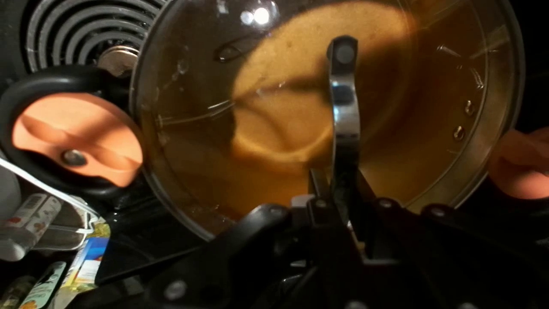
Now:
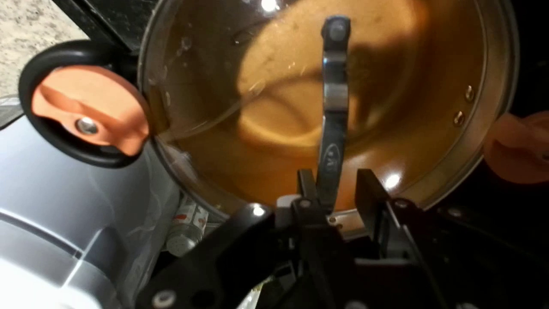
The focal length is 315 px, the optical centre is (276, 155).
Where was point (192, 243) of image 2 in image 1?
[19, 249]
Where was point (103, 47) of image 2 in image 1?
moved
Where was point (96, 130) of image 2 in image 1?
moved
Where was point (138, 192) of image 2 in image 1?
out of view
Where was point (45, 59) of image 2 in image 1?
moved
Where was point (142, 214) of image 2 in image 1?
out of view
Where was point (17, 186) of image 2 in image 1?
out of view
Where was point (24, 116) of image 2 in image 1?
out of view
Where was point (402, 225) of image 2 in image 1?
on the gripper
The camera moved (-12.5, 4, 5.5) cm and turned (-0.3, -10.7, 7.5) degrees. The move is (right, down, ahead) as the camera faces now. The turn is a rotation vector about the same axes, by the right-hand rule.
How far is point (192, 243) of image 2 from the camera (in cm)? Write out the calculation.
In image 1: (19, 249)
Lens distortion: small
With the camera's turn undone = (19, 249) rotated by (0.3, 10.7, -7.5) degrees = (117, 262)
Parallax in x = 117 - 192 = -75 px
Pixels from centre = 117 - 276 = -159 px
Depth = (focal length × move right - pixels from centre × move ahead) / parallax = (315 × (-12.5) - (-159) × 5.5) / (-75) = (-3937.5 - (-874.5)) / (-75) = -3063 / (-75) = 40.8 cm
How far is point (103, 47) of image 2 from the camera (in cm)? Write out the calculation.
In image 1: it moved, so can't triangulate
Depth ≈ 17.0 cm
